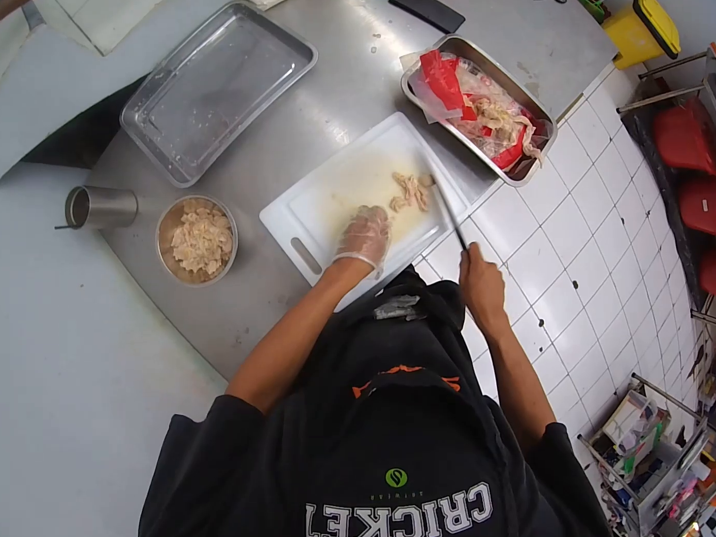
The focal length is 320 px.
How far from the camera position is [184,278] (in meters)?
0.568

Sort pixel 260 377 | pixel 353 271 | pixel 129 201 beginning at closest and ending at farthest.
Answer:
1. pixel 260 377
2. pixel 353 271
3. pixel 129 201

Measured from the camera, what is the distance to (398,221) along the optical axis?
590mm

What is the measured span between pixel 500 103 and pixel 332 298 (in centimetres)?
52.7

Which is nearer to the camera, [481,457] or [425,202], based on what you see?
[481,457]

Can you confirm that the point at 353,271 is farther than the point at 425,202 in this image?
No

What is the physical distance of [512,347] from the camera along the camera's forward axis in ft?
1.466

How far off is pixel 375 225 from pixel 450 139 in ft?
0.860

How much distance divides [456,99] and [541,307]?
1.443m

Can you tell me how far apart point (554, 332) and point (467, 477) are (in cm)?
176.9

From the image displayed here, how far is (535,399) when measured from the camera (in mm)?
390

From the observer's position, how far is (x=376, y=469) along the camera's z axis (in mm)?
194

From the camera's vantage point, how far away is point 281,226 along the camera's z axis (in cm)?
59.2

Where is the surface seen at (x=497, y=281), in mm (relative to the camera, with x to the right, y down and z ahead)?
(243, 21, 513)

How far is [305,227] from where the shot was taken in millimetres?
592

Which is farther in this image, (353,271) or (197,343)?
(197,343)

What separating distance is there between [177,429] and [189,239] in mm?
362

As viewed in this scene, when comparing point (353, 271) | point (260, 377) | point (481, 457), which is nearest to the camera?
point (481, 457)

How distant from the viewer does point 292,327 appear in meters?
0.419

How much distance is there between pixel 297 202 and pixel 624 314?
2.213 meters

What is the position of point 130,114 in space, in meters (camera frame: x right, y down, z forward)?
(-0.496, -0.354, 0.508)

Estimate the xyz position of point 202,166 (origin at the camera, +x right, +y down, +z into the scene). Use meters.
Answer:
(-0.312, -0.212, 0.564)

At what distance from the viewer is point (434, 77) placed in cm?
49.9
